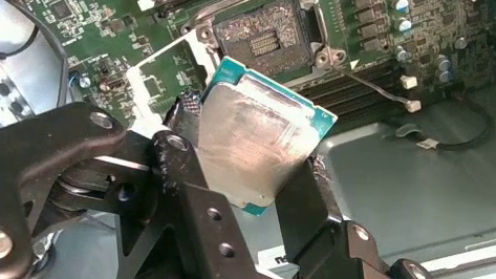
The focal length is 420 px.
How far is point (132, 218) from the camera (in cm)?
11.0
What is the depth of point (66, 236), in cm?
37.2
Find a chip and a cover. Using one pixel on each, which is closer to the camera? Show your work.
Chip: pixel (248, 143), depth ≈ 14.5 cm
Cover: pixel (160, 80), depth ≈ 31.0 cm
Comparison: 14.5 < 31.0
Answer: chip
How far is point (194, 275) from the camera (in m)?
0.073
